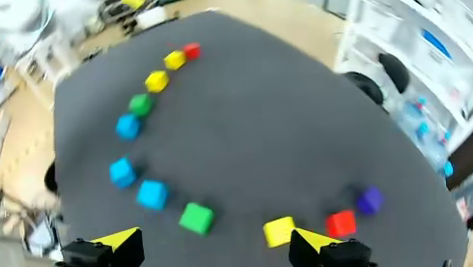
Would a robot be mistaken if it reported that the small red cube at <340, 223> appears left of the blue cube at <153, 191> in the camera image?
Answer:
yes
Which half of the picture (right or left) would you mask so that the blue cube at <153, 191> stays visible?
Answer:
right
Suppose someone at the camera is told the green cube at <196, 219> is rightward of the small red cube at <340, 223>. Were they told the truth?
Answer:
no
